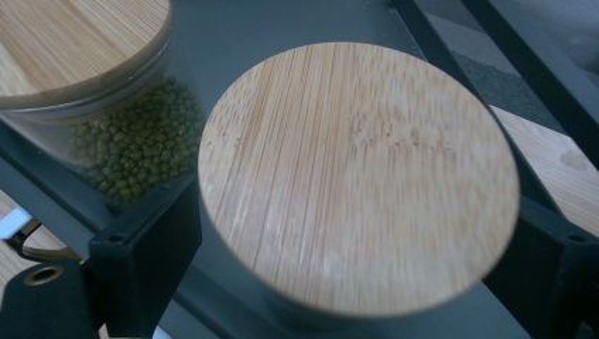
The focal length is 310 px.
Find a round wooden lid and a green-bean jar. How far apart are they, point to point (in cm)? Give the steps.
Round wooden lid: pixel (358, 175), depth ≈ 6.5 cm
Green-bean jar: pixel (98, 93), depth ≈ 8.6 cm
Offset in the image plane ≈ 7.2 cm
Depth offset = 8.6 - 6.5 = 2.1 cm
Total distance = √(offset in the image plane² + depth offset²) = √(7.2² + 2.1²) = 7.5 cm
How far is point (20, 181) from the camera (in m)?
0.14
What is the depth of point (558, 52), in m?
0.13
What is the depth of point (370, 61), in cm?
8.2
